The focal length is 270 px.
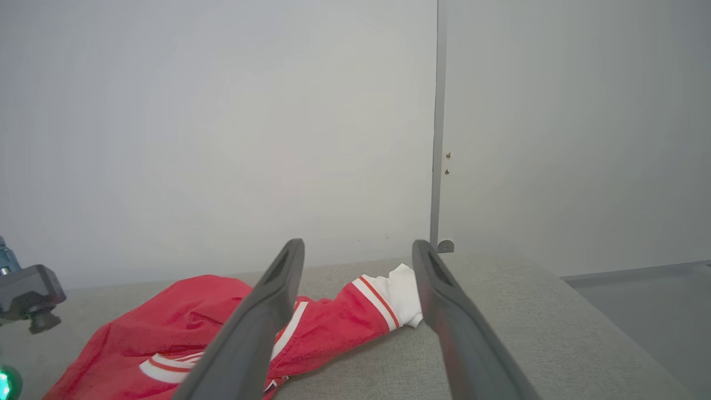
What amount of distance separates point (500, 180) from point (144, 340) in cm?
67.2

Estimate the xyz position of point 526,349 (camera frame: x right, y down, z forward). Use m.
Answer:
(0.178, 0.154, 0.277)

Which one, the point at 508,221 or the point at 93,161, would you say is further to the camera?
the point at 508,221

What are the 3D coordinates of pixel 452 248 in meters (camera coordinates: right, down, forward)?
(0.244, 0.119, 0.672)

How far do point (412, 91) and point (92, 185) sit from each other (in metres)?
0.65

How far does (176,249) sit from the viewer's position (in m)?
0.59

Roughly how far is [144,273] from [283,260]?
2.267 feet

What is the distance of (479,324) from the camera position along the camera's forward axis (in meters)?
0.07

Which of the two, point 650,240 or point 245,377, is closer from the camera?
point 245,377

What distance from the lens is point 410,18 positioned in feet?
1.55

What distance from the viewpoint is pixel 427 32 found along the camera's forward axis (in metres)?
0.48

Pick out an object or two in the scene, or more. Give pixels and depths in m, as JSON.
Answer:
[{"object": "pale wall", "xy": [223, 111], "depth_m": 0.500}, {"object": "garment", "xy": [166, 322], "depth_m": 0.297}]

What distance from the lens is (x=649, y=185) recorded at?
0.65 meters

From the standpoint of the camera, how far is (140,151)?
51.1 centimetres

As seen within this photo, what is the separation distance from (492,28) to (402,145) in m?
0.27

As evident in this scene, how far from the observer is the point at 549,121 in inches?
22.83

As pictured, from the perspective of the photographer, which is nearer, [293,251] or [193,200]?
[293,251]

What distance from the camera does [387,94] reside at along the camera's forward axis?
514 millimetres
